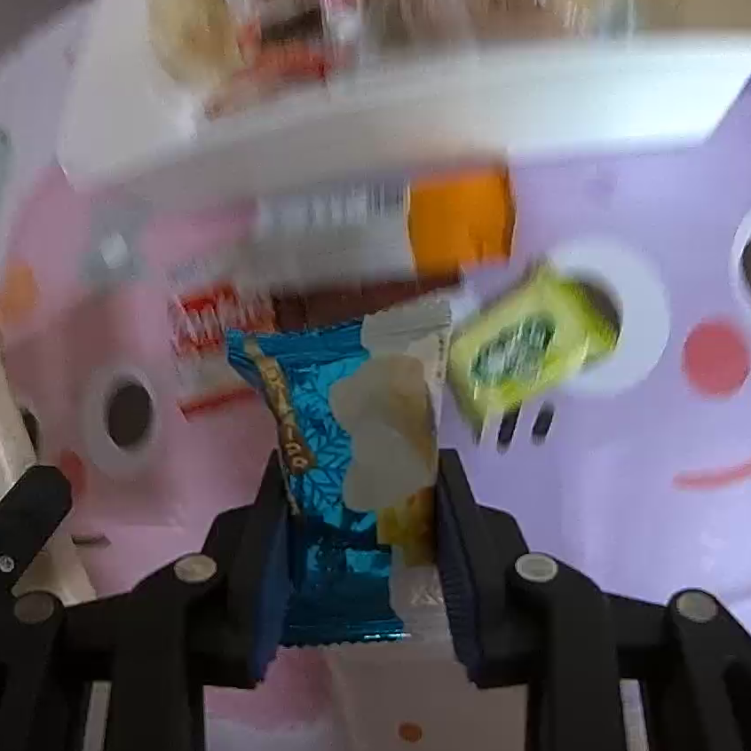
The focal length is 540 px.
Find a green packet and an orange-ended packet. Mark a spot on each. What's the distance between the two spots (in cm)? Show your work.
Green packet: pixel (525, 348), depth: about 21.2 cm
Orange-ended packet: pixel (463, 219), depth: about 21.9 cm
Difference in the image plane: about 5.8 cm
Depth difference = 21.9 - 21.2 = 0.7 cm
Straight-line distance = sqrt(difference in the image plane^2 + depth difference^2) = sqrt(5.8^2 + 0.7^2) = 5.8 cm
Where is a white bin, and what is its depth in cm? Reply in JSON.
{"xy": [450, 104], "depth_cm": 18.6}
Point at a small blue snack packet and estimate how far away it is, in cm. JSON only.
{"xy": [339, 432], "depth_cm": 10.0}
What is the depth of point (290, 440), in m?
0.10
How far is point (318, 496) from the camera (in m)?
0.10
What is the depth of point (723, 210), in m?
0.20
